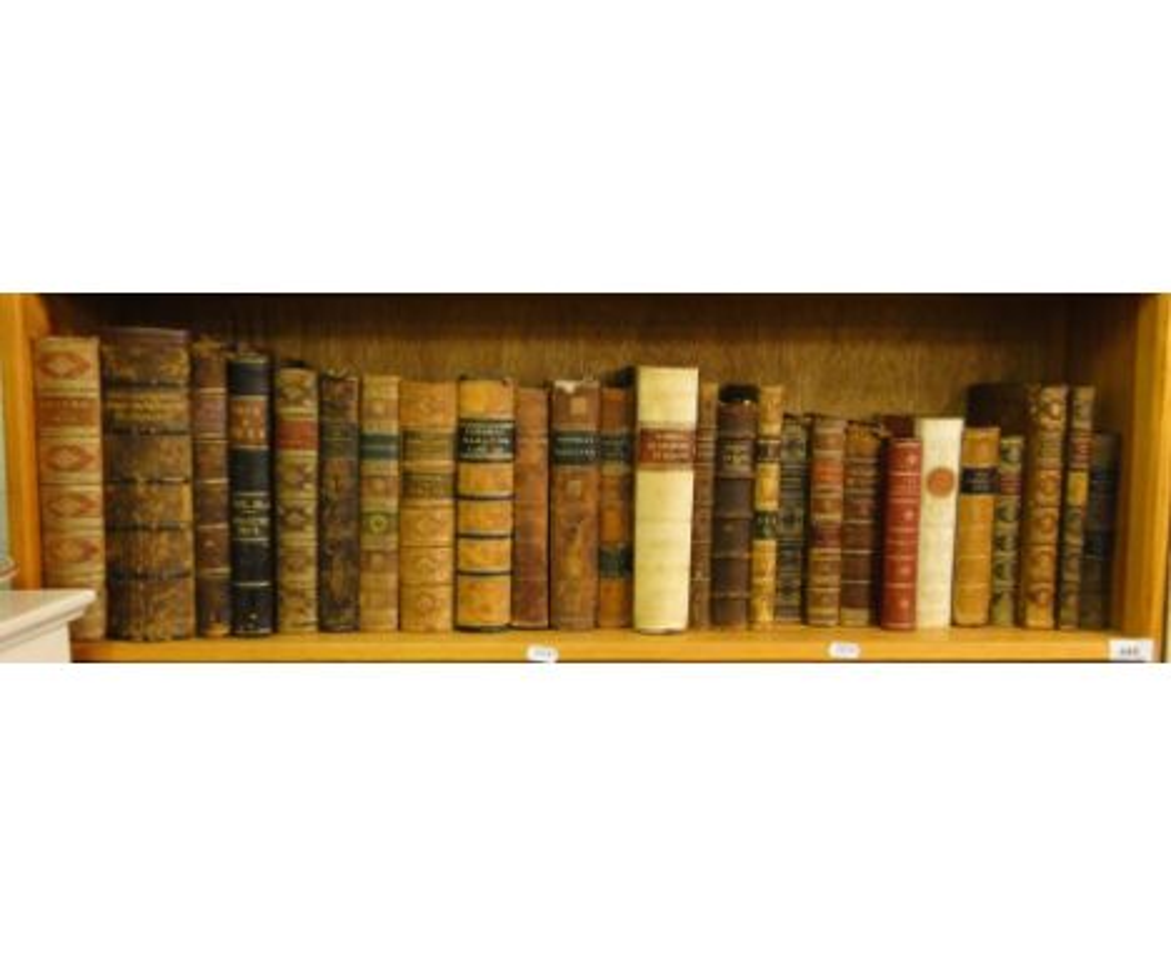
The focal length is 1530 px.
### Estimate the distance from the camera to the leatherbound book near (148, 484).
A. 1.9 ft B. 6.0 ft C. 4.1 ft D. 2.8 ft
C. 4.1 ft

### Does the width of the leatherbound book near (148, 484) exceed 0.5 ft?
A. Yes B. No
B. No

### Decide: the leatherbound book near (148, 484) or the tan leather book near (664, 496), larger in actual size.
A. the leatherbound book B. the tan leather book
A. the leatherbound book

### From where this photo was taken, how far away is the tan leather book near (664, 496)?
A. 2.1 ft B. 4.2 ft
B. 4.2 ft

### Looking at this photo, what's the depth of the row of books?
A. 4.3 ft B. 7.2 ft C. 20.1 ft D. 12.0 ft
A. 4.3 ft

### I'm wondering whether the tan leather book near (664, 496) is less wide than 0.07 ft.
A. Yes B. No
B. No

